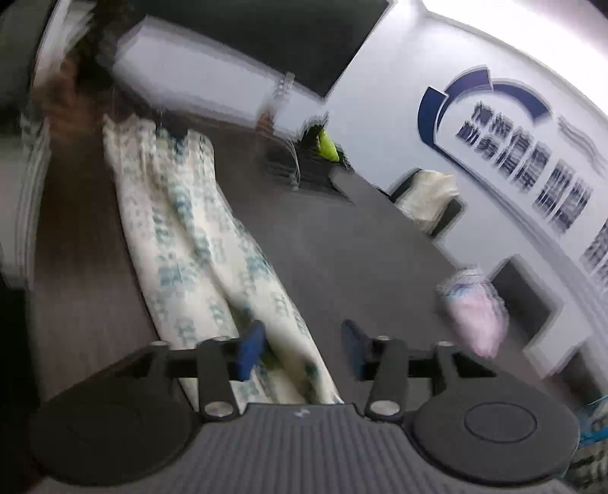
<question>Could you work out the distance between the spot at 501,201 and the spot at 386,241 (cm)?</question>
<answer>about 214.2 cm</answer>
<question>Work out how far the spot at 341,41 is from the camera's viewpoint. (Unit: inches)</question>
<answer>about 81.9 in</answer>
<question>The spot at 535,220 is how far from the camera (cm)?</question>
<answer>about 186.9 cm</answer>
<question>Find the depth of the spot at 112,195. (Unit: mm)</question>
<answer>about 280 mm</answer>
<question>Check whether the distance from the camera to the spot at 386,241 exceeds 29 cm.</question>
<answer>yes</answer>
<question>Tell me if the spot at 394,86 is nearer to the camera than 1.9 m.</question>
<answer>no</answer>
